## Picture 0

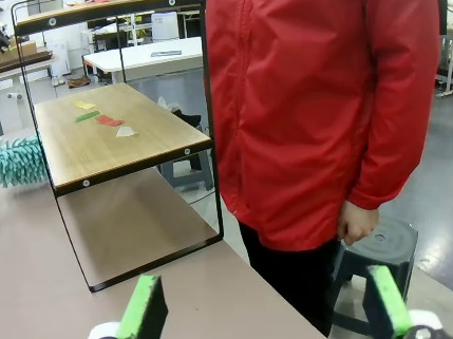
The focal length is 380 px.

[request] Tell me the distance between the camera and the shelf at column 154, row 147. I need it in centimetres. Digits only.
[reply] 47.4
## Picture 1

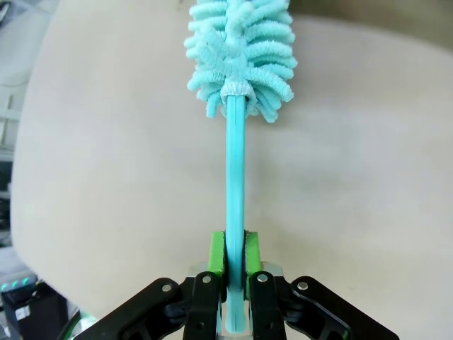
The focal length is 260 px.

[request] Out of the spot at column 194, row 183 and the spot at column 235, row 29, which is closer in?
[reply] spot at column 235, row 29
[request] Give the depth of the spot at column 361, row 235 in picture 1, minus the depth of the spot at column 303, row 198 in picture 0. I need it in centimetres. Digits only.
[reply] -35.5
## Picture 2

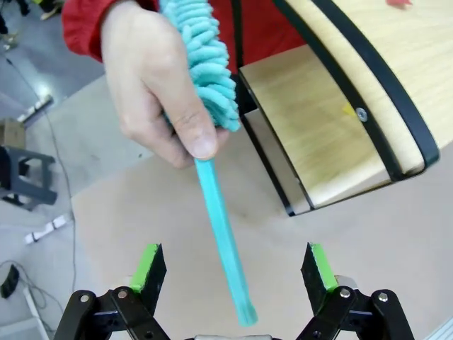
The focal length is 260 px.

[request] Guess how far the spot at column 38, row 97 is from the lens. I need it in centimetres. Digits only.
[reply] 161.1
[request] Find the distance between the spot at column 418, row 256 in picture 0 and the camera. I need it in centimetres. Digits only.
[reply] 167.0
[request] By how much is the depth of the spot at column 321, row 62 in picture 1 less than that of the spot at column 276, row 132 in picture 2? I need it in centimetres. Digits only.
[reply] 8.4
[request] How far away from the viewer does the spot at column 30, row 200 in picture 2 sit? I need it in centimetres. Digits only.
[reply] 138.4
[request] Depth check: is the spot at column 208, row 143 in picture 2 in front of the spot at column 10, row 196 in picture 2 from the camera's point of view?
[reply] yep
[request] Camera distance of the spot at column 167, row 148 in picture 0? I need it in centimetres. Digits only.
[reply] 47.3
